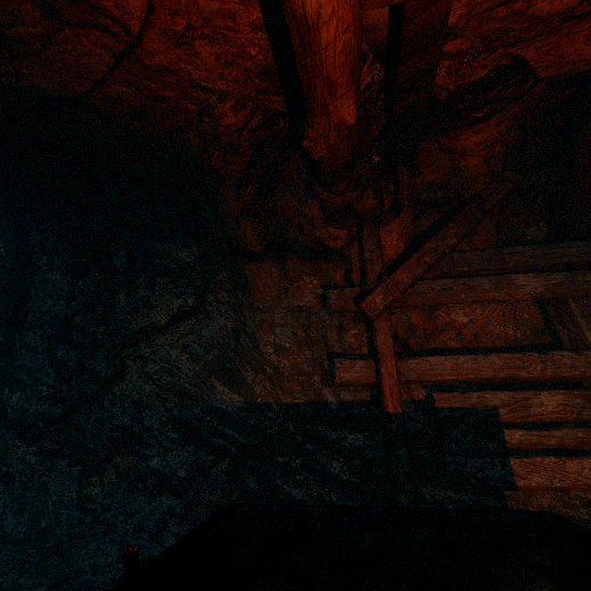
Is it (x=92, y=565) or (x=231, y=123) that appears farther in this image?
(x=92, y=565)

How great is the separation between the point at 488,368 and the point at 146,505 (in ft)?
12.1

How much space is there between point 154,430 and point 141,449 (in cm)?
25

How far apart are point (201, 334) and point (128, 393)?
42.6 inches

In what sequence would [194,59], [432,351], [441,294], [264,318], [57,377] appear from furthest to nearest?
[57,377]
[264,318]
[432,351]
[441,294]
[194,59]

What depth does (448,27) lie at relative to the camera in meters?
2.51

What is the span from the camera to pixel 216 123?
310cm

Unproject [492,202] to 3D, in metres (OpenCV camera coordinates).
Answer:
(1.77, -0.85, 3.33)

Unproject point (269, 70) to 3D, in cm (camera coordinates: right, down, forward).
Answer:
(-21, -183, 281)

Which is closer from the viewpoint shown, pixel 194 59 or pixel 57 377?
pixel 194 59

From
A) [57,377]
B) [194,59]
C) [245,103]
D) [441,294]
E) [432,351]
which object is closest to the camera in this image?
[194,59]

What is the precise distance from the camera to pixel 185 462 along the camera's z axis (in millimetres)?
4106

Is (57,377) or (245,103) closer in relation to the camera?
(245,103)

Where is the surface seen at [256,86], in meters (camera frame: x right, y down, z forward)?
(-0.33, -1.77, 2.93)

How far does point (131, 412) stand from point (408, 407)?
308cm

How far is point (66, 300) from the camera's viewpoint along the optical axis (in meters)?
4.55

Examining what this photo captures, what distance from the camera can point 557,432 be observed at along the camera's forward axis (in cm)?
311

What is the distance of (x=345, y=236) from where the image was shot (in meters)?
3.73

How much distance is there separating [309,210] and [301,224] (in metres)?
0.22

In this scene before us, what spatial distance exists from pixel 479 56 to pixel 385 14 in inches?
30.8

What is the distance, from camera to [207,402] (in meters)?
4.22

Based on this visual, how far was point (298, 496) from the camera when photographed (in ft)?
12.6

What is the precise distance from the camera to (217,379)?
4231mm
